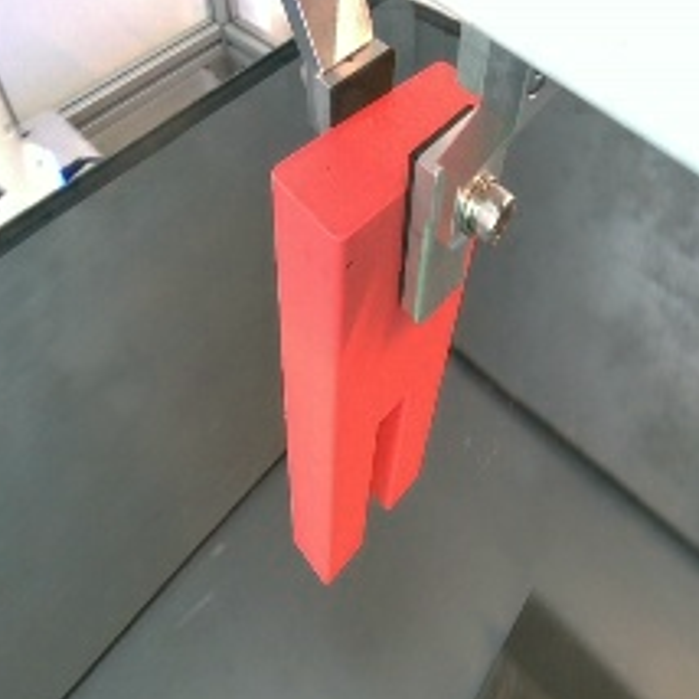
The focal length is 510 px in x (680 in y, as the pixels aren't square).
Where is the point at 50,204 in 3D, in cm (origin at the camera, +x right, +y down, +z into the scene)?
(-21.5, -7.8, 36.8)

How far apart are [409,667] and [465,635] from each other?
0.146 feet

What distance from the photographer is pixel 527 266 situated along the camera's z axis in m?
0.455

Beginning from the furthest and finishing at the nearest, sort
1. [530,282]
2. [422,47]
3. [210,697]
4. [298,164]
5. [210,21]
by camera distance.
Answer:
[210,21] > [422,47] > [530,282] > [210,697] > [298,164]

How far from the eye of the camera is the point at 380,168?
4.97 inches

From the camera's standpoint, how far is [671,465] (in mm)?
393

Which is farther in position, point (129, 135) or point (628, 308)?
point (129, 135)

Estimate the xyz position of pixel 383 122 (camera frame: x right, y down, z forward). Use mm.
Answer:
(9, -45, 136)

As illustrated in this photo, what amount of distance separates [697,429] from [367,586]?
0.268 m

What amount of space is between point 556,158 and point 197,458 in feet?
1.180

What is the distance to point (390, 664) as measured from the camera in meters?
0.361

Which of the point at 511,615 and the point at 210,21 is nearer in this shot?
the point at 511,615

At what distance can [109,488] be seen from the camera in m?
0.367

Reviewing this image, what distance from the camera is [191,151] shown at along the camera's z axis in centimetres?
40.1

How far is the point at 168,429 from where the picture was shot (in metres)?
0.389

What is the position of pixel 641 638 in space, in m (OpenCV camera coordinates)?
(0.211, 0.157, 0.362)

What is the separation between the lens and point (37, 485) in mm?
344

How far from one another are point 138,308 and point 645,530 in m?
0.414

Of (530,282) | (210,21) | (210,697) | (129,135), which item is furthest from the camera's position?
(210,21)

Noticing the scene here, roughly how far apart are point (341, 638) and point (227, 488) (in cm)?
12.6

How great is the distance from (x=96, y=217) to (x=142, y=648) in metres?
0.236

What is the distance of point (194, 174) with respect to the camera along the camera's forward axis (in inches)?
15.82

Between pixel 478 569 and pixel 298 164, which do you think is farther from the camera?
pixel 478 569
